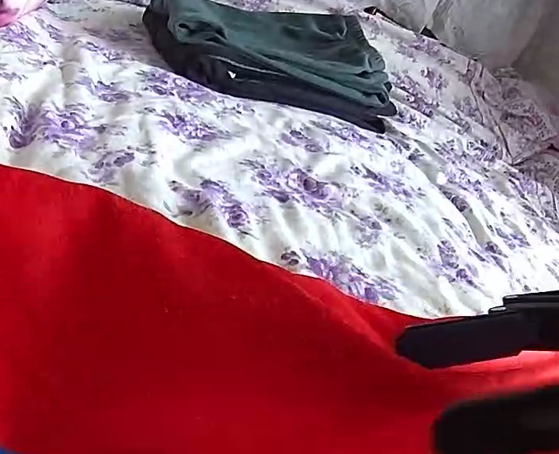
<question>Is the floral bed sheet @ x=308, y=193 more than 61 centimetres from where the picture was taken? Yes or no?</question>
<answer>No.</answer>
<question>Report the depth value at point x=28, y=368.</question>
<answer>Roughly 11.0 centimetres from the viewpoint.</answer>
